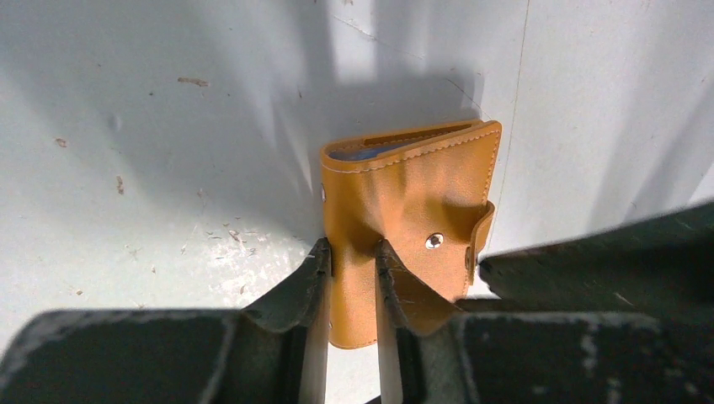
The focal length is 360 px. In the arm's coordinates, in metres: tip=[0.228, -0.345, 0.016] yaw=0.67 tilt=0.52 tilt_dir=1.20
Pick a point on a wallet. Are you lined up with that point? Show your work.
Wallet: at (405, 177)
Spot straight below the gripper: (355, 248)
Offset right in the picture ≈ 0.016 m
Offset up in the picture ≈ 0.035 m
Picture right, in the arm's axes = (cos(yaw), sin(yaw)) = (cos(0.67), sin(0.67)) = (0.784, 0.621)
Picture up, in the arm's axes = (-sin(yaw), cos(yaw)) = (-0.621, 0.784)
Move = offset right × picture right + offset up × picture up = 0.016 × (0.784, 0.621) + 0.035 × (-0.621, 0.784) = (-0.009, 0.037) m
Target = tip + move = (0.228, -0.345) + (-0.009, 0.037) = (0.219, -0.308) m
Distance to move = √((-0.009)² + 0.037²) = 0.038 m
Lined up (within 0.02 m)? 0.038 ≥ 0.02, so no
